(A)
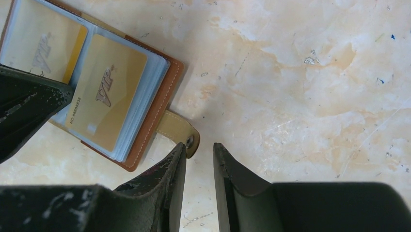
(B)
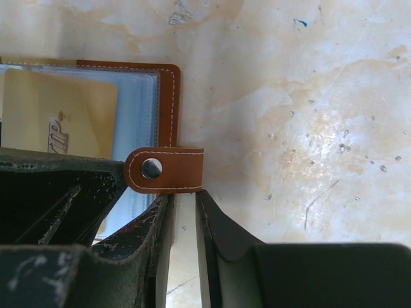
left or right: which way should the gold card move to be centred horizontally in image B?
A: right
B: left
A
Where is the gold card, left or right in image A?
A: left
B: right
A
